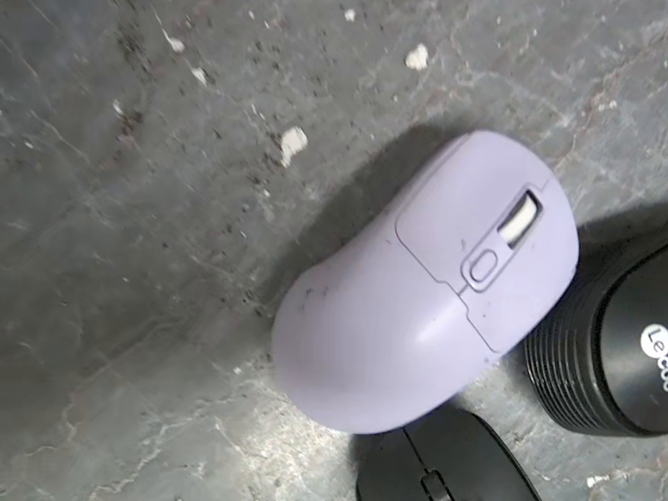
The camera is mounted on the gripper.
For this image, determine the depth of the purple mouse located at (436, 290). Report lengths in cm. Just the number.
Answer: 14.0
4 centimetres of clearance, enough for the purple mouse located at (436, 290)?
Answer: no
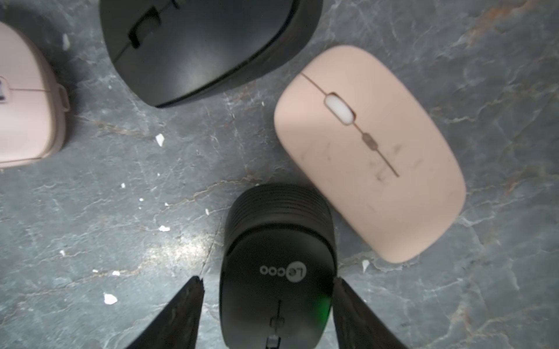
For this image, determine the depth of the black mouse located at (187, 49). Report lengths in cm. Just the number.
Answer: 7.7
